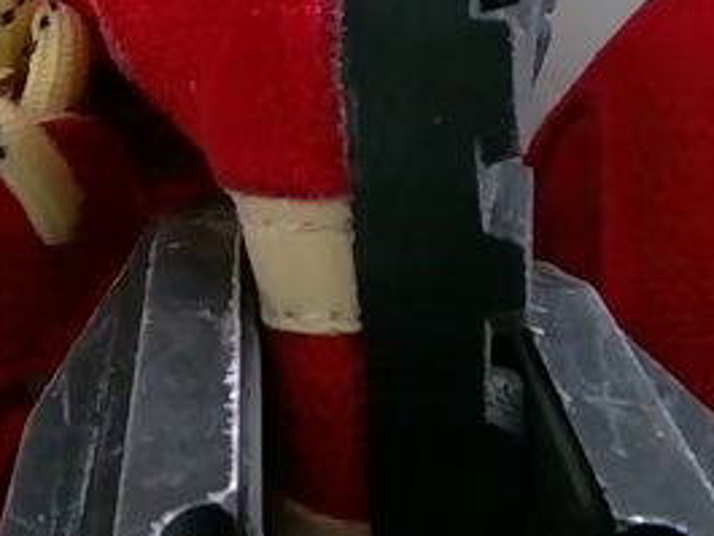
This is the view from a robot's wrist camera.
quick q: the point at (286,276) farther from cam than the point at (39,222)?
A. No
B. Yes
A
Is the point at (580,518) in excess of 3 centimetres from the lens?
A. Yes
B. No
A
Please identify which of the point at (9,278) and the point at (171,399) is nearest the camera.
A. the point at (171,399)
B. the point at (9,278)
A
